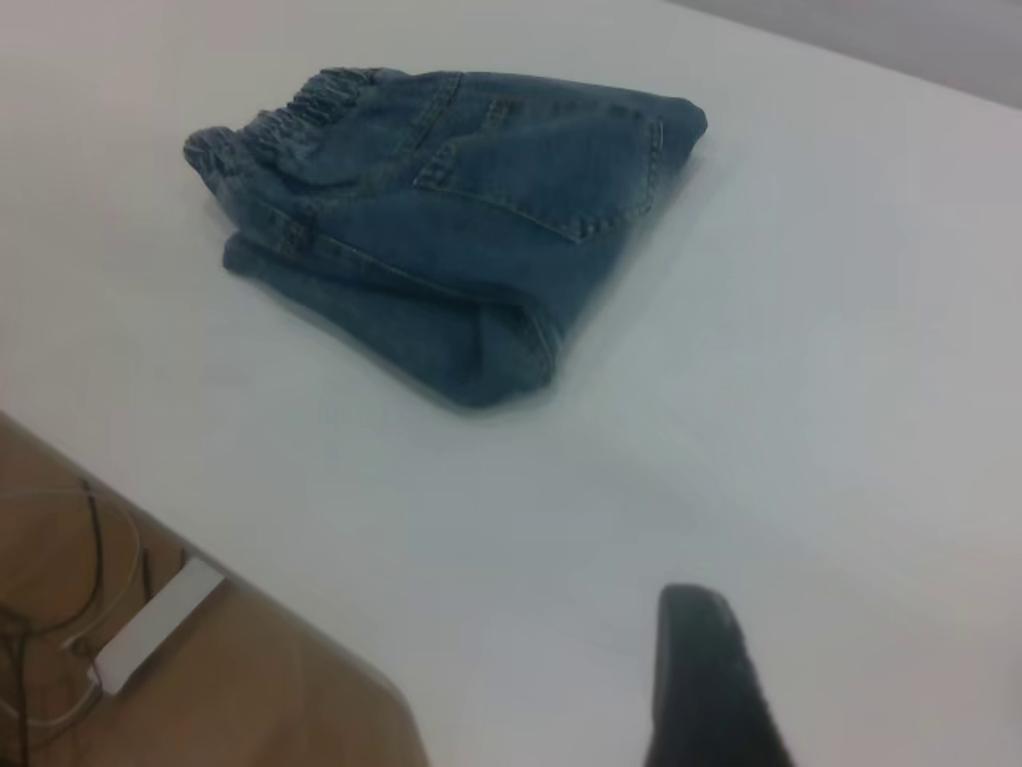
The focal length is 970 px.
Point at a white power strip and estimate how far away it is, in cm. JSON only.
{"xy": [152, 622], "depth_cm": 142.5}
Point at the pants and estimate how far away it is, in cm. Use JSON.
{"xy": [479, 206], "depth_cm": 56.5}
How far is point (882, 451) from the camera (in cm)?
50.0
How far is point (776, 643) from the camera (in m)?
0.44
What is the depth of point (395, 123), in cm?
63.6
